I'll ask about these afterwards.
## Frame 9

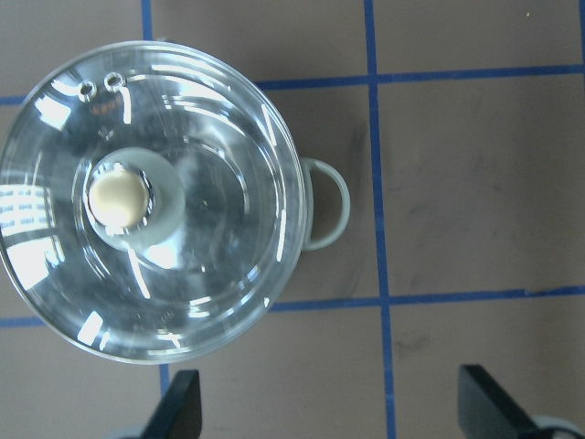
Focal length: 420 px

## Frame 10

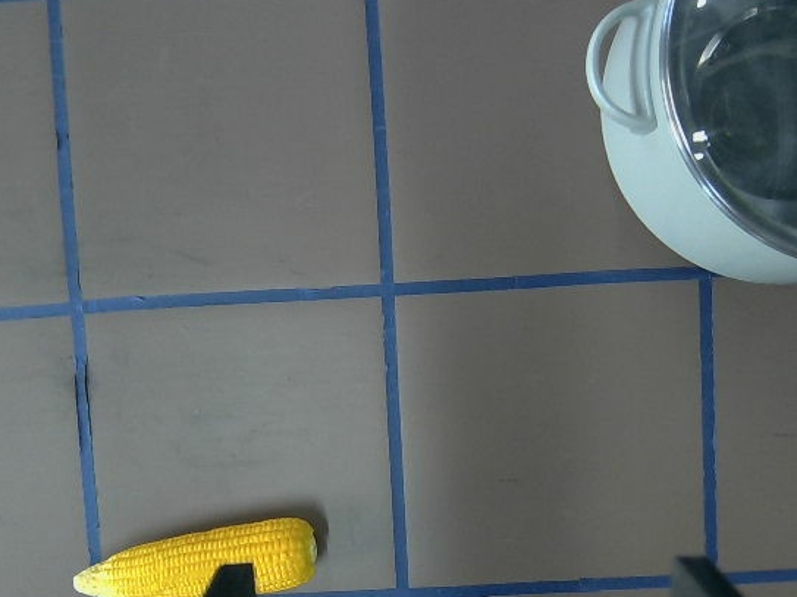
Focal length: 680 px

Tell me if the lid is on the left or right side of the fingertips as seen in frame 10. Right
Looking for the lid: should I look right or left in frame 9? Left
